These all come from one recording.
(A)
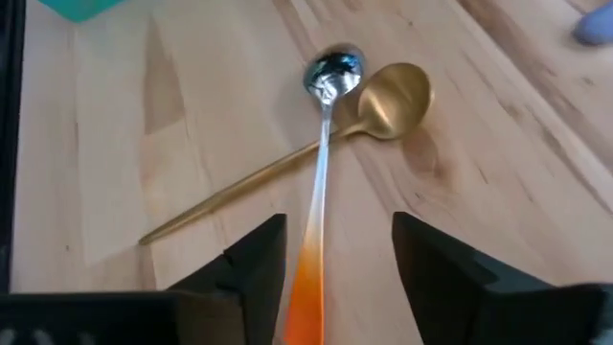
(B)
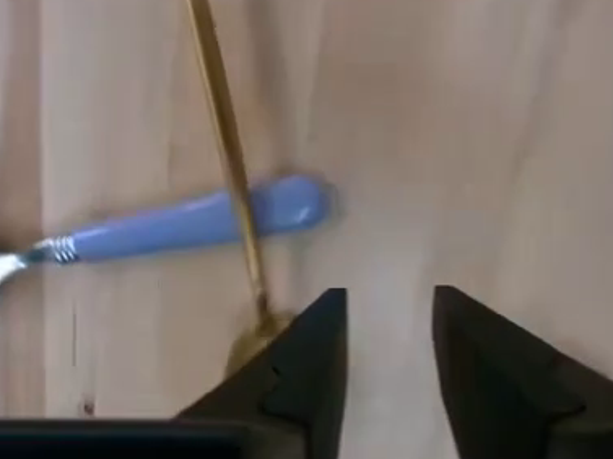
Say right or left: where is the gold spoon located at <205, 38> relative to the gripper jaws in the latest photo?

left

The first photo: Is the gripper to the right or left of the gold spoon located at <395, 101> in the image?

left

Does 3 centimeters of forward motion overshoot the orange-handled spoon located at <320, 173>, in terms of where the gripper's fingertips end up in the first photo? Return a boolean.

false

